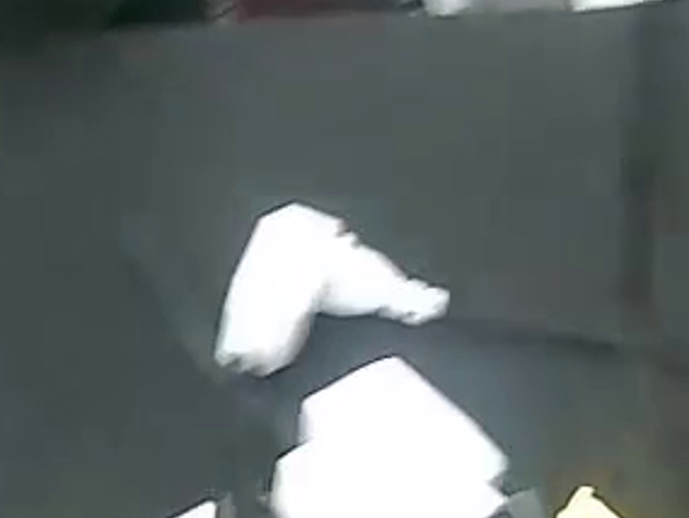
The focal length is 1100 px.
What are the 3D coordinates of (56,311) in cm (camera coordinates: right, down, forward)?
(-8.8, 1.6, 33.2)

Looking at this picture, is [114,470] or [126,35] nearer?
[114,470]

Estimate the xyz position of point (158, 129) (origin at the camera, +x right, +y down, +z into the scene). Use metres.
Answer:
(-0.068, -0.047, 0.403)

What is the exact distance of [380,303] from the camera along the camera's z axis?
35.2 centimetres

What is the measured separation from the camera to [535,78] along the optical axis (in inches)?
17.98

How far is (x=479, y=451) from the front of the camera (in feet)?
0.989

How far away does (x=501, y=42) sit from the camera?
47.2 cm

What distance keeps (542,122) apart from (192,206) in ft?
0.481

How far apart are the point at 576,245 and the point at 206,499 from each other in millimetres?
166

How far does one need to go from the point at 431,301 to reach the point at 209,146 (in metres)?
0.104

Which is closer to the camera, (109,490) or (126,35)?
(109,490)

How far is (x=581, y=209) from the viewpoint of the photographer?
0.400 meters

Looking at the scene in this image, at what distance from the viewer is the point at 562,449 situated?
320mm

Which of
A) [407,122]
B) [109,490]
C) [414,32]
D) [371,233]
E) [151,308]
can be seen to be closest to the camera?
[109,490]

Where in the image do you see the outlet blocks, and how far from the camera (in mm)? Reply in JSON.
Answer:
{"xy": [378, 497], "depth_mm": 292}

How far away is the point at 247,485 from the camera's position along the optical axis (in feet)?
0.970

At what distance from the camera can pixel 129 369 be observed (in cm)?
32.0

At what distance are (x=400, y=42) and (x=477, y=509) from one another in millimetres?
232
